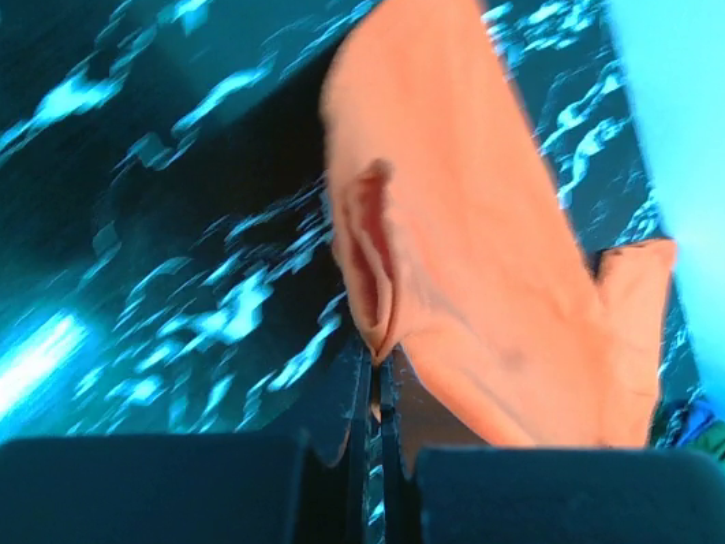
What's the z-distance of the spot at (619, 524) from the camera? 2.9 centimeters.
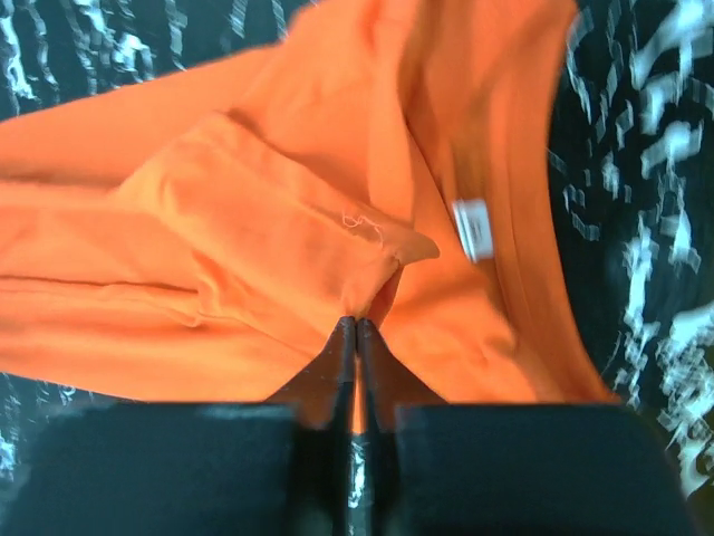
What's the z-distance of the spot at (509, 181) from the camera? 20.3 centimeters.
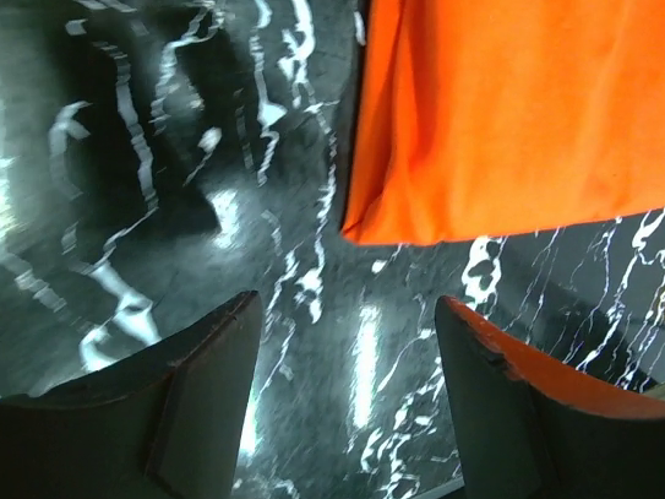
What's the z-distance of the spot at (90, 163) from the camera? 14.1 centimeters.
